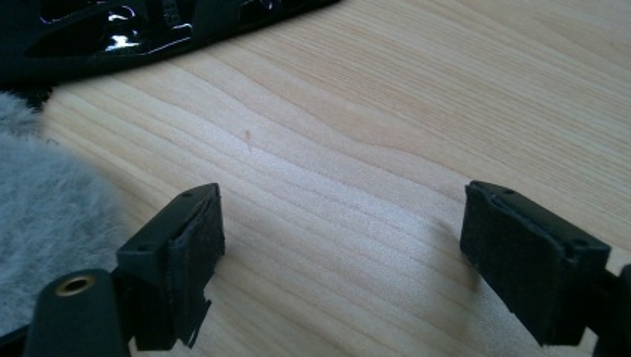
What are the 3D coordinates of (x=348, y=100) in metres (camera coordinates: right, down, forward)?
(0.014, -0.033, 0.135)

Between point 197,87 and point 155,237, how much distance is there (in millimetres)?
93

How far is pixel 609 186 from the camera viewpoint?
0.119 meters

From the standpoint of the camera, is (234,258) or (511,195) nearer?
(511,195)

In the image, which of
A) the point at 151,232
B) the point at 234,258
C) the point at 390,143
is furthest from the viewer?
the point at 390,143

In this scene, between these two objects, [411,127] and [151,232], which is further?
[411,127]

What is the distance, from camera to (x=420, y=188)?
0.383 feet

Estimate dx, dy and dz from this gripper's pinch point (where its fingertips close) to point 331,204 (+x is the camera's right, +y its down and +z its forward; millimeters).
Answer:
(-3, 3, 0)

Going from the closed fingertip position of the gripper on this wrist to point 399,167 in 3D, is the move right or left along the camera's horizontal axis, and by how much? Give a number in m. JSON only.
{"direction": "right", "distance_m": 0.023}

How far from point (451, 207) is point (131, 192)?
11.3cm

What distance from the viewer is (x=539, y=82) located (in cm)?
14.3

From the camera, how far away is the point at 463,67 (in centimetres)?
14.6

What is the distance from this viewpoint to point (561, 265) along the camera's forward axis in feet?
0.193

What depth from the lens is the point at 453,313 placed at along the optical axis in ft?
0.318

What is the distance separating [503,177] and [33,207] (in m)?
0.165

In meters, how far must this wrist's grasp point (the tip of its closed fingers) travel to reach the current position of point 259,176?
0.030

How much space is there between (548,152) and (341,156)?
0.266ft

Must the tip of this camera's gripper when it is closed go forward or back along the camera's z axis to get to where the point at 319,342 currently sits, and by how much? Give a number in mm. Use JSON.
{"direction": "back", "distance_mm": 20}

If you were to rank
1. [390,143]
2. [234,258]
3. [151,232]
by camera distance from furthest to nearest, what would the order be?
[390,143]
[234,258]
[151,232]

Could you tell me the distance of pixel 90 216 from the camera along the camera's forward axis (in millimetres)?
107

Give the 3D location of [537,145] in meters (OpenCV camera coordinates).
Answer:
(0.088, -0.013, 0.127)

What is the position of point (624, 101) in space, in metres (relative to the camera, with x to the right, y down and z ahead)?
(0.133, -0.033, 0.138)

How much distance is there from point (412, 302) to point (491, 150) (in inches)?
2.66

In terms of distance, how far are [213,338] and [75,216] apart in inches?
2.43

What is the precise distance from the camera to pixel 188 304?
0.065m

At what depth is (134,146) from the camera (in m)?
0.123

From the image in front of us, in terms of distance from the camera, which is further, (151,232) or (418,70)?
(418,70)
